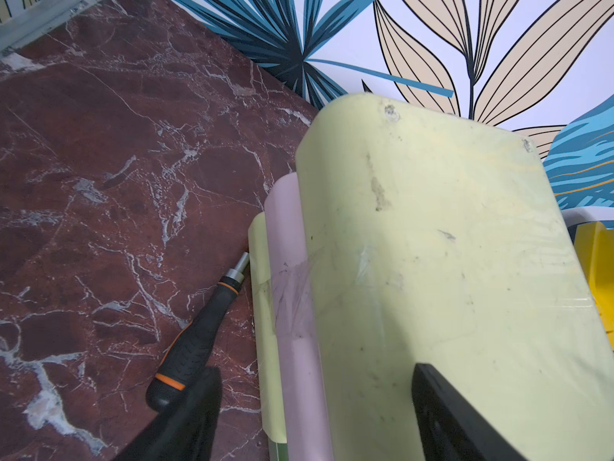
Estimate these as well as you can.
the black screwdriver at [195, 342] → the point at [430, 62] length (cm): 42.0
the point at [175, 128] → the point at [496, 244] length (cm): 35.6
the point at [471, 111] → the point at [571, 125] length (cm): 13.0
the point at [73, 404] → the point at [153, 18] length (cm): 44.1
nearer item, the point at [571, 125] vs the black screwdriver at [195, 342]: black screwdriver at [195, 342]
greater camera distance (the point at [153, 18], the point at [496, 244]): point at [153, 18]
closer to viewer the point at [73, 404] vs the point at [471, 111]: point at [73, 404]
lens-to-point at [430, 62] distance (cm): 33.9
